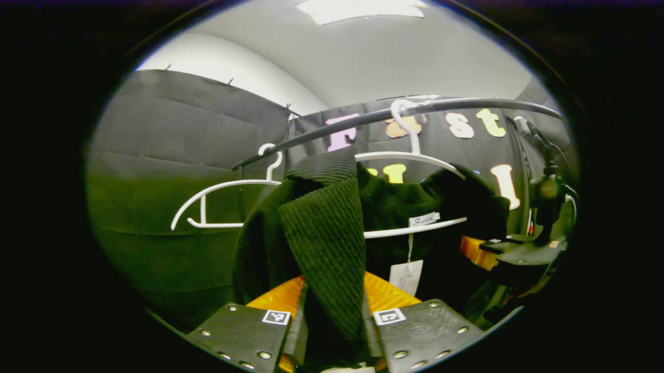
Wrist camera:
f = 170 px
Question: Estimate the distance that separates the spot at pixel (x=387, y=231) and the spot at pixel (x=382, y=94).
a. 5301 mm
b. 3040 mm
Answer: b

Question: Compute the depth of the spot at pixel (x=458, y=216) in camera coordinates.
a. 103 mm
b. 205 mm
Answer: b

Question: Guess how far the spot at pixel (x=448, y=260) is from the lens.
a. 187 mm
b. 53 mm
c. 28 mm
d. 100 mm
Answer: a

